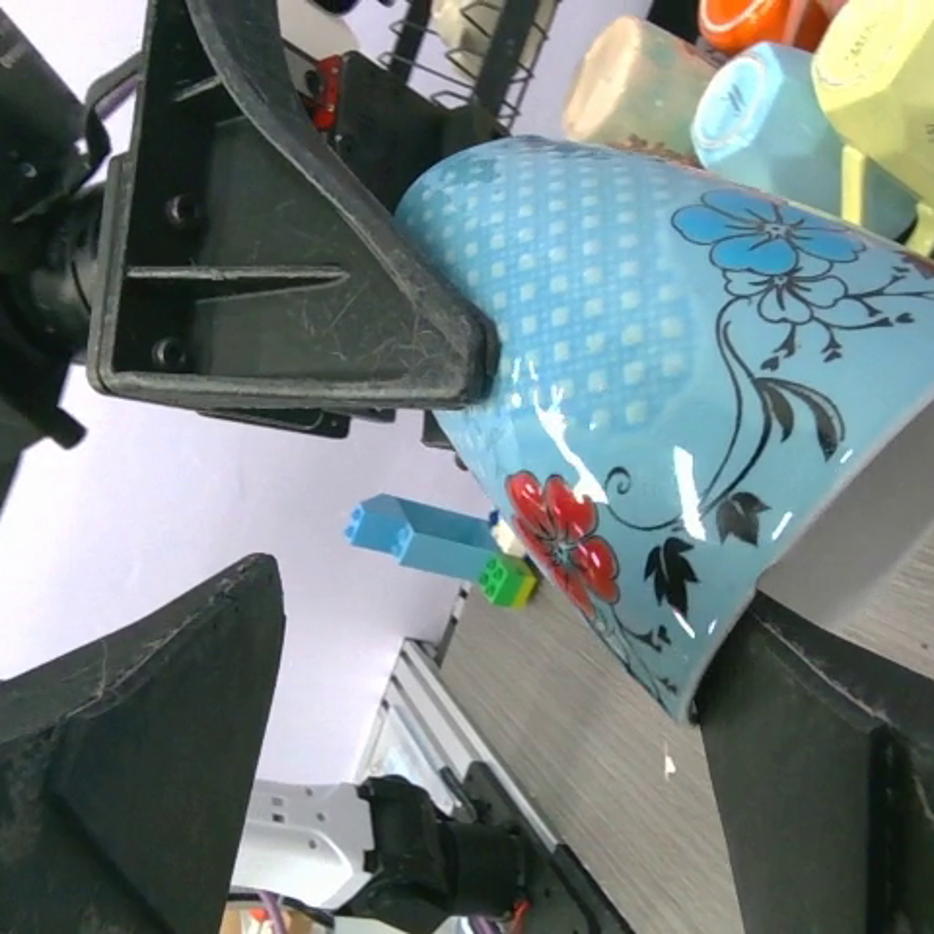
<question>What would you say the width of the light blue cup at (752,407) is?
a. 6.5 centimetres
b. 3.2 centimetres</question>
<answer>a</answer>
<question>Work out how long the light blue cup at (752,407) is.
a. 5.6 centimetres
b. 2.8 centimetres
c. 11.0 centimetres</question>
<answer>c</answer>
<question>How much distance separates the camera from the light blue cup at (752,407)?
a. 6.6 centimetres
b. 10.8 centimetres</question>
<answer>b</answer>
